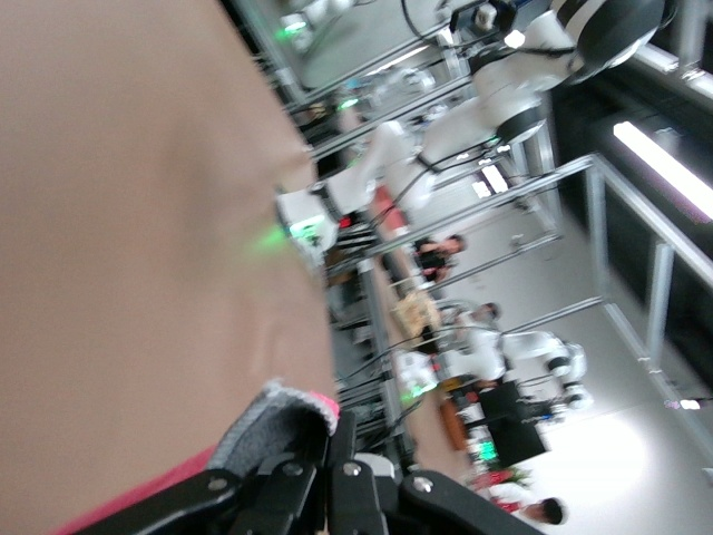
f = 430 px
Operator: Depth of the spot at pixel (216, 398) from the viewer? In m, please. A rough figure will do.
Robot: 0.60
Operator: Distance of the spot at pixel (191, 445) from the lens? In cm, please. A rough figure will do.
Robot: 52
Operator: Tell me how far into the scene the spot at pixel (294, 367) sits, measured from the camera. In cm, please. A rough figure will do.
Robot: 88
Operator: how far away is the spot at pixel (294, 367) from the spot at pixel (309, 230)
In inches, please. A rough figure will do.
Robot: 19
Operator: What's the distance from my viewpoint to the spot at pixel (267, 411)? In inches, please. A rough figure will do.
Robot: 5
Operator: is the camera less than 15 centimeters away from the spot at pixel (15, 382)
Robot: no
